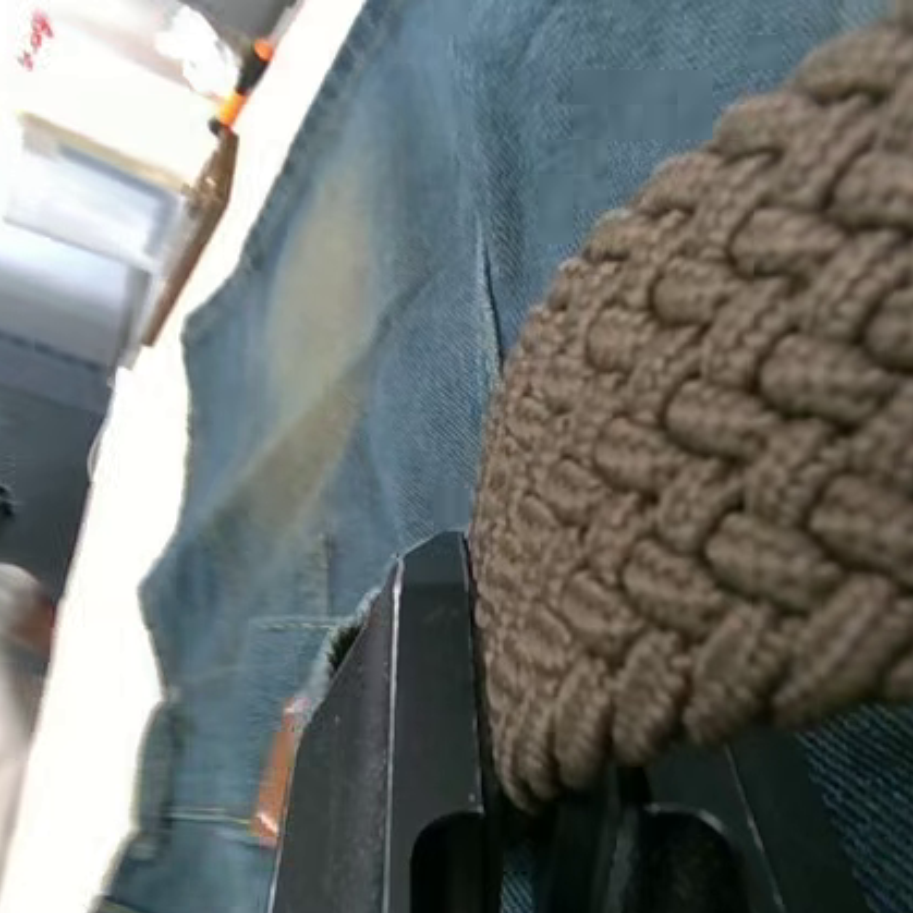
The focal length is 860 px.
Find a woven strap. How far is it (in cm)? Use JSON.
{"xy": [907, 229], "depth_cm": 5.6}
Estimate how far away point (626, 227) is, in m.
0.064
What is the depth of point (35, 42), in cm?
63.8
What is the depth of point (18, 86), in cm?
67.6
